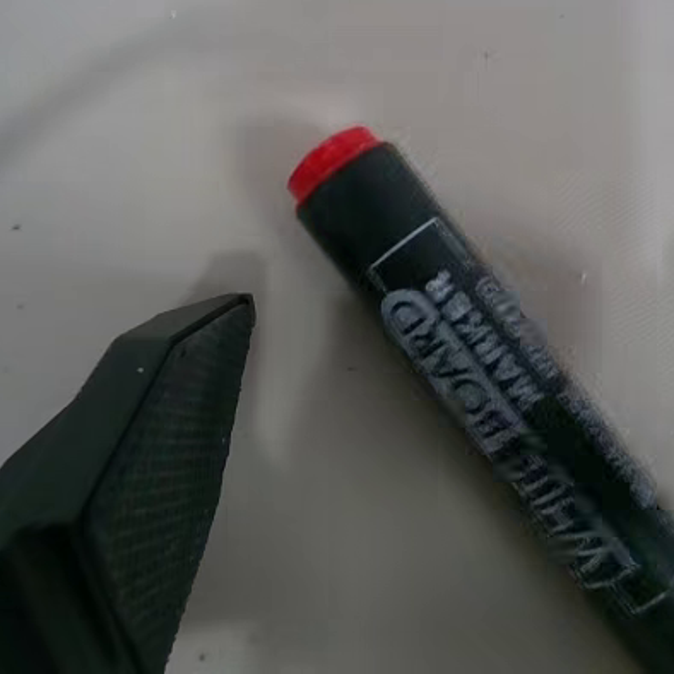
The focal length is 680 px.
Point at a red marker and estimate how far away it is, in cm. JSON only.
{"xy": [510, 419], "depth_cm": 9.6}
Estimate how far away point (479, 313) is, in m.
0.098
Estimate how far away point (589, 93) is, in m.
0.130
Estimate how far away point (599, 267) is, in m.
0.120
